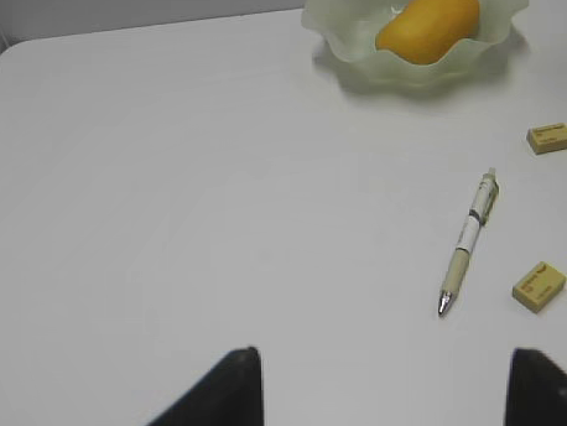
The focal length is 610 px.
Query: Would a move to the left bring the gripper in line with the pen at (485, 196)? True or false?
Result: False.
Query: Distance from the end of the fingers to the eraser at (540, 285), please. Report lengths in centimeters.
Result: Approx. 29.3 centimetres.
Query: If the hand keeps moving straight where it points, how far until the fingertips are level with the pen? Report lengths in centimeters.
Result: Approx. 33.7 centimetres.
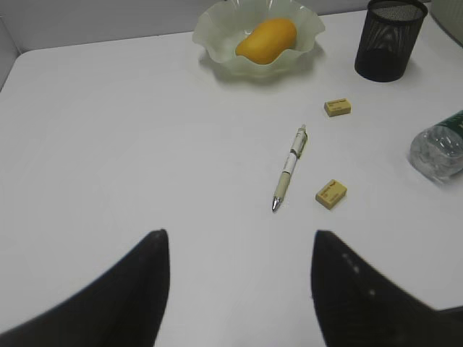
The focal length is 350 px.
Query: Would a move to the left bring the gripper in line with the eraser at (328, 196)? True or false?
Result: False.
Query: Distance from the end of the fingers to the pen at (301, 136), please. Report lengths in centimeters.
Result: Approx. 35.8 centimetres.
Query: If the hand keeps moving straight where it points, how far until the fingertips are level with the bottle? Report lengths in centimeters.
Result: Approx. 26.6 centimetres.
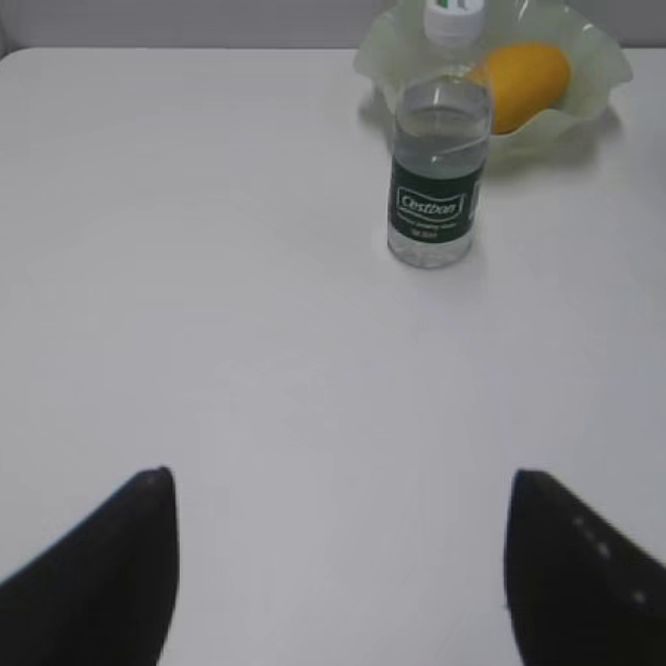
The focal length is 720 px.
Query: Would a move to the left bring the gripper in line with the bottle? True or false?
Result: False.
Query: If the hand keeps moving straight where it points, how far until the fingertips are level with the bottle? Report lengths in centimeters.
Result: Approx. 31.8 centimetres.
